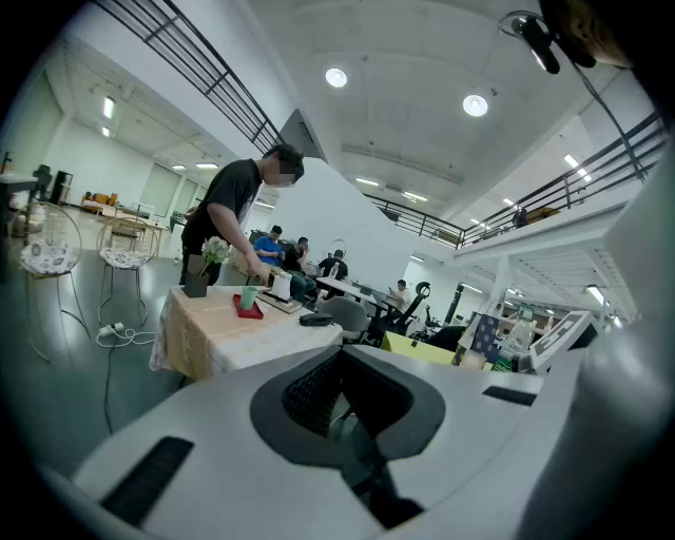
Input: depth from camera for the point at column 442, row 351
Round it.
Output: 0.72 m
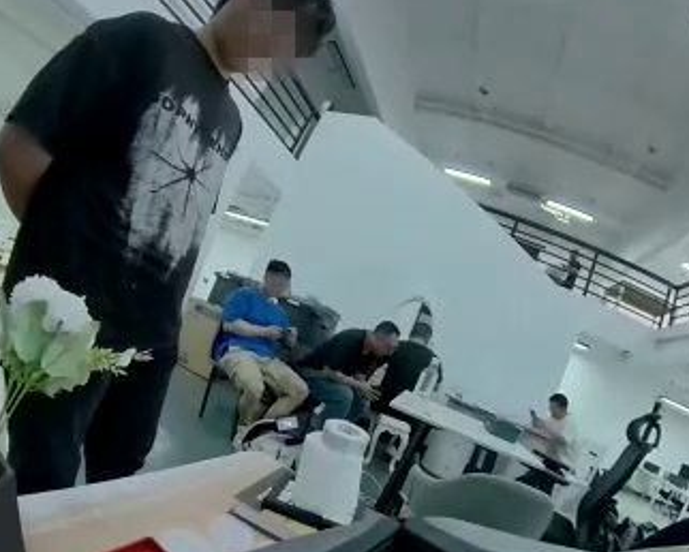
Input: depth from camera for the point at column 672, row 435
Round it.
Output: 3.72 m
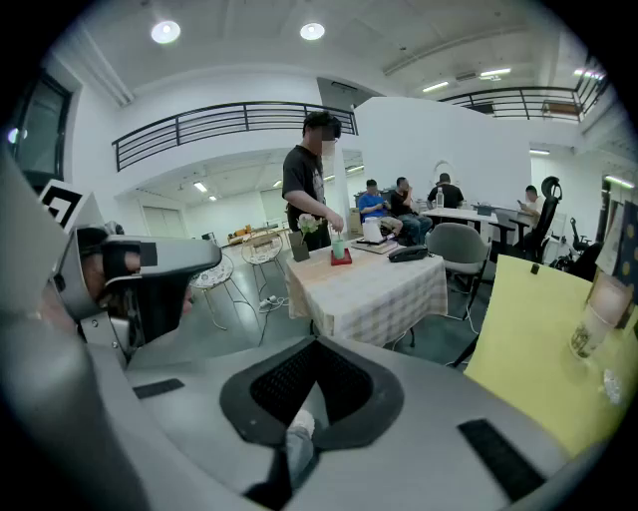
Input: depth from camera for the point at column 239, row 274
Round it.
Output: 2.72 m
